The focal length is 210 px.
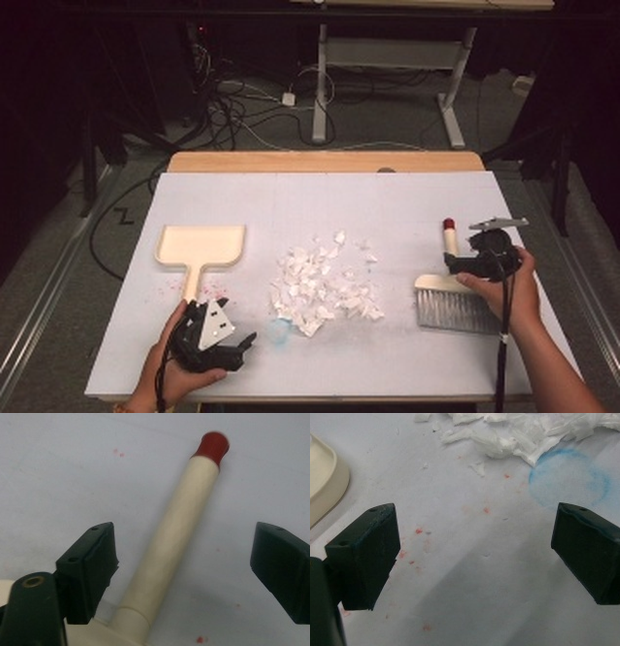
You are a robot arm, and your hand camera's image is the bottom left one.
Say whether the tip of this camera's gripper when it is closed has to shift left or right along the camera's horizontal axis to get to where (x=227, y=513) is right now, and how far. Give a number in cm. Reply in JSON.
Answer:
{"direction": "right", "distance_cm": 3.8}

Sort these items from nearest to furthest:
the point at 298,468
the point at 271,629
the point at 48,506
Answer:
1. the point at 271,629
2. the point at 48,506
3. the point at 298,468

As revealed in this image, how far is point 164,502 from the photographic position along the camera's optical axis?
15.1cm

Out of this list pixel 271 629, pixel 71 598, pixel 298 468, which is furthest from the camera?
pixel 298 468

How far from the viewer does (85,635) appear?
8.4cm

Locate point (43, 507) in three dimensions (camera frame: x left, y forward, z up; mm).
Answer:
(74, 145, 15)

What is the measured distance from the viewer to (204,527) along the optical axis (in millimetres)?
145

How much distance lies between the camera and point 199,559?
136mm

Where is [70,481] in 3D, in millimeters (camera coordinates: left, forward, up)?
(60, 154, 34)

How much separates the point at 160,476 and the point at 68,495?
2.64 inches

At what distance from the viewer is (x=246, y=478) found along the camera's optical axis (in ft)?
0.533

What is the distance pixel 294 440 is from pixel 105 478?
0.553 ft

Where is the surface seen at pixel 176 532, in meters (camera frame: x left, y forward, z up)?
(-0.014, 0.134, -0.002)

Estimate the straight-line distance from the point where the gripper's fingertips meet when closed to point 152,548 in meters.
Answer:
0.026

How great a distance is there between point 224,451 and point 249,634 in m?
0.126

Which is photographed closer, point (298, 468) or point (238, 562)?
point (238, 562)

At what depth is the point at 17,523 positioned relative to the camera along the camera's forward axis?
140 mm

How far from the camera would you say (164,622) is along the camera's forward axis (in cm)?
12.1

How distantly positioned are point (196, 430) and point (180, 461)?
3.7 cm

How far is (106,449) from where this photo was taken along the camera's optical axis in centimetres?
16.6

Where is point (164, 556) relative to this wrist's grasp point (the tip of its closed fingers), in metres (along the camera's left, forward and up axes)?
(0.009, 0.016, -0.008)

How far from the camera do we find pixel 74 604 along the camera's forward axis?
71 millimetres

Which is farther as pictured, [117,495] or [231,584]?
[117,495]

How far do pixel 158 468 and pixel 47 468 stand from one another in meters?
0.081

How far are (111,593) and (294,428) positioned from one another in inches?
8.33

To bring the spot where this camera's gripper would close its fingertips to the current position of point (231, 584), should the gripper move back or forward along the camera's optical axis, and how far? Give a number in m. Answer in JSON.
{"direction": "forward", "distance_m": 0.019}

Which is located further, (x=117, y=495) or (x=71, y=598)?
(x=117, y=495)
